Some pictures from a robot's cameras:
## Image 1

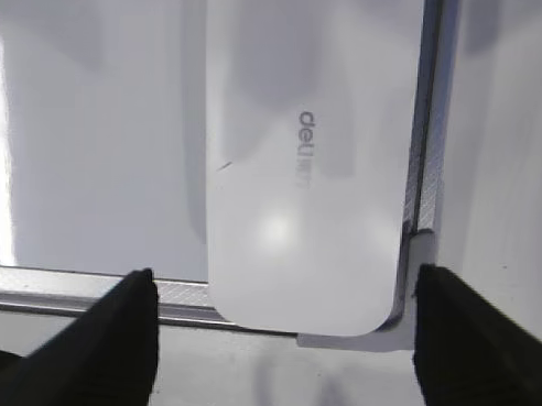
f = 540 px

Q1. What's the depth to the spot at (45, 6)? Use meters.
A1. 0.199

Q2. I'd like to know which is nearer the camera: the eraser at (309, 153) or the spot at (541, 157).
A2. eraser at (309, 153)

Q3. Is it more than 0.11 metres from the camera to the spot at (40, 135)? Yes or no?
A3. yes

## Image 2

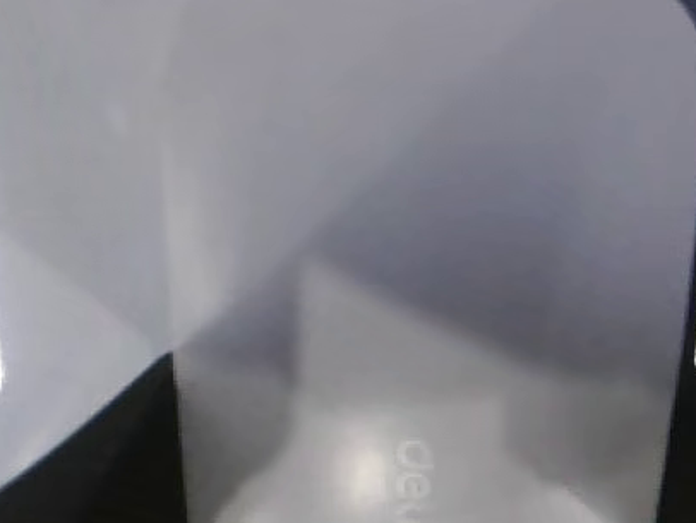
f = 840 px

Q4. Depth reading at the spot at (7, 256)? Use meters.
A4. 0.152

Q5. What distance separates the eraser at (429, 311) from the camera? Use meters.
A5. 0.098

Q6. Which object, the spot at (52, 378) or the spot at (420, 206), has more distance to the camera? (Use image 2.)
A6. spot at (52, 378)

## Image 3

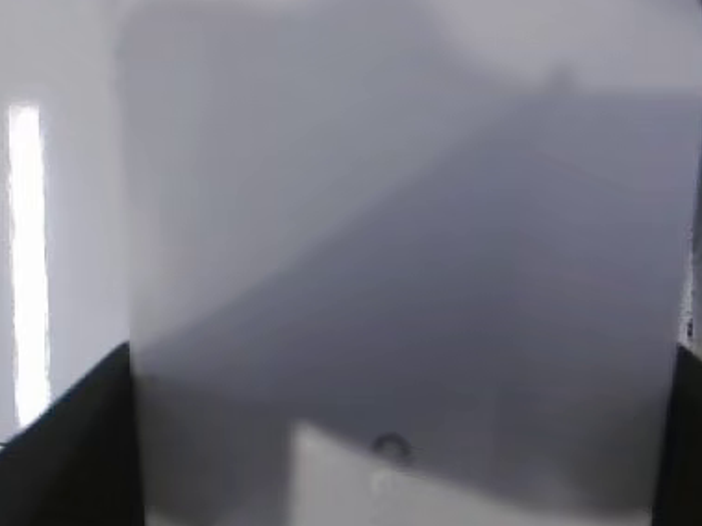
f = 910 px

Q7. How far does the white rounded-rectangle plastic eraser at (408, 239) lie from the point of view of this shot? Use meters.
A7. 0.096

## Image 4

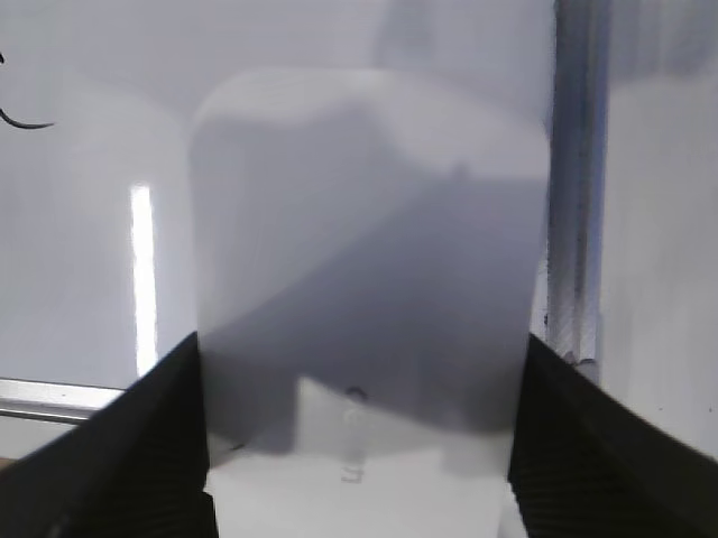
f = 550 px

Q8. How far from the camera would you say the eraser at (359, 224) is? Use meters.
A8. 0.095

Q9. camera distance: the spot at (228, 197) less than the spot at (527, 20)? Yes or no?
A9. yes

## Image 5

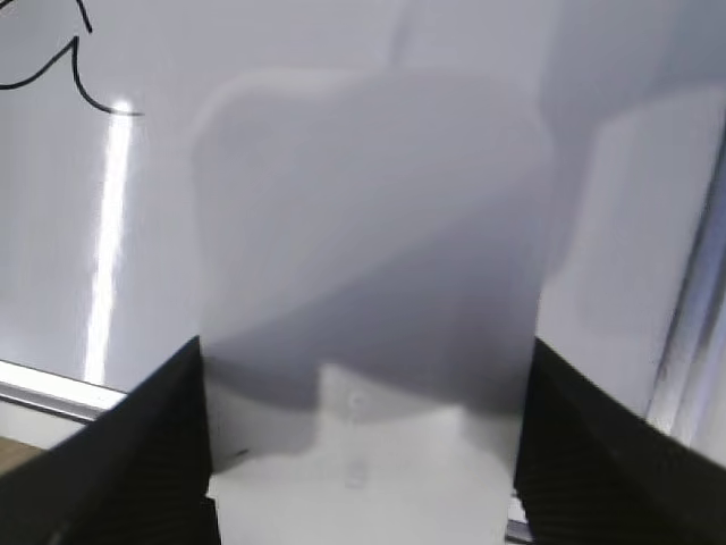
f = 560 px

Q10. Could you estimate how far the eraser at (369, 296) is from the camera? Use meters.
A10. 0.097

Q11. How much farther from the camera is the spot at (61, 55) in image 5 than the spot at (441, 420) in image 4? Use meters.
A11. 0.130

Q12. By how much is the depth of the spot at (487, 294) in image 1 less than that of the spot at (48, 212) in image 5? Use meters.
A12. 0.039

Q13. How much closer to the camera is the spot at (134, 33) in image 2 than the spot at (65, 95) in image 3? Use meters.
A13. 0.114

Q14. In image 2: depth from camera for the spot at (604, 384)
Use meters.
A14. 0.099

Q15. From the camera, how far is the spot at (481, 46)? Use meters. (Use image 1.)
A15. 0.183

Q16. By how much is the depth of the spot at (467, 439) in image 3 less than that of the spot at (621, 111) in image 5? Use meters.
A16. 0.096

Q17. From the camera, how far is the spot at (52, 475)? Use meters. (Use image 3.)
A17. 0.087

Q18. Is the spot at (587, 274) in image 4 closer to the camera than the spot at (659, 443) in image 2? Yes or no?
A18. no

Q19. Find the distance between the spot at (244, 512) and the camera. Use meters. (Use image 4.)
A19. 0.112

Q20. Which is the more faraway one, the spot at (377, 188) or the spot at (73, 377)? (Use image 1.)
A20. spot at (377, 188)

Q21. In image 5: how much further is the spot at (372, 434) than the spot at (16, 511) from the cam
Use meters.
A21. 0.042

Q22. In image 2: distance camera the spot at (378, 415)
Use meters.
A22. 0.103

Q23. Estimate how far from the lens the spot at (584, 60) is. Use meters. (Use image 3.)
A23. 0.089

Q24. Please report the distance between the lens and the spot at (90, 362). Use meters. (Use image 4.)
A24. 0.263

